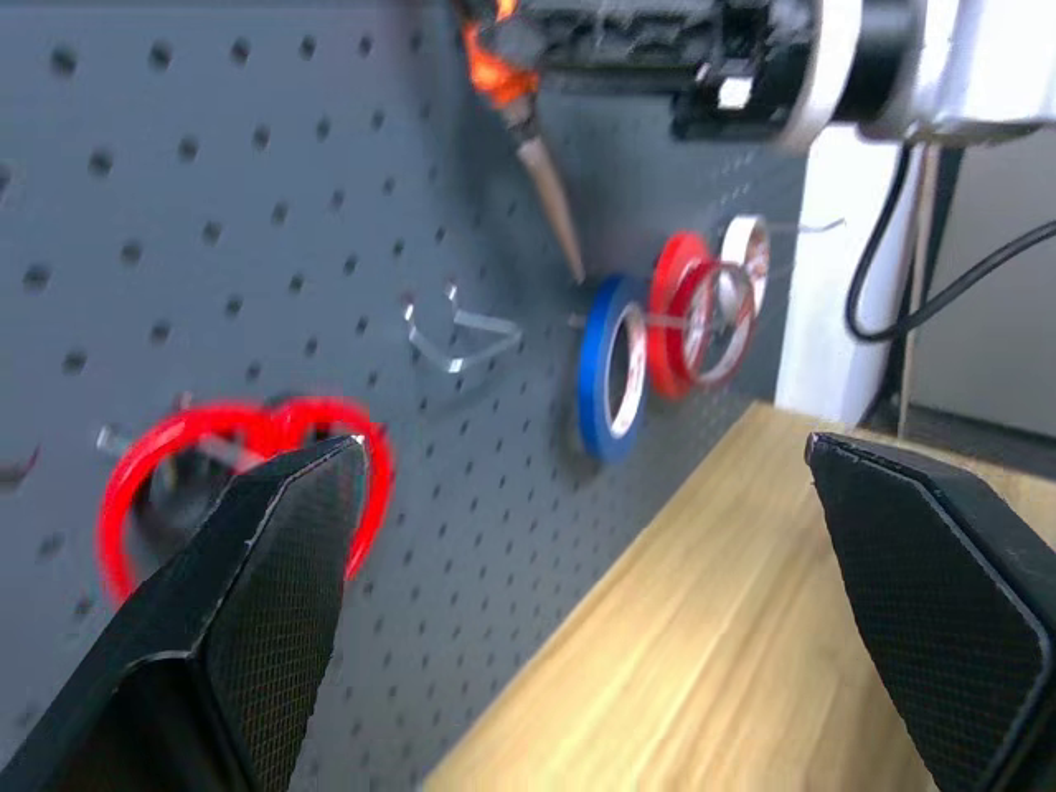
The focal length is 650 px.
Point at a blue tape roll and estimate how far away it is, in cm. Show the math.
Pixel: (606, 433)
Endpoints: (608, 459), (615, 276)
Size in the image = sqrt((615 - 608)^2 + (459 - 276)^2) = 183 px
True size: about 10.7 cm
Depth = focal length * true size / size in the image = 650 * 10.7 / 183 = 38.0 cm
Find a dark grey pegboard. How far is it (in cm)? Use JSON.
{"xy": [233, 182], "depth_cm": 19.4}
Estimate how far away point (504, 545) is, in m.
0.371
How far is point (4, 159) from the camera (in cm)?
15.0
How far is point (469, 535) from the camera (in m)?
0.342
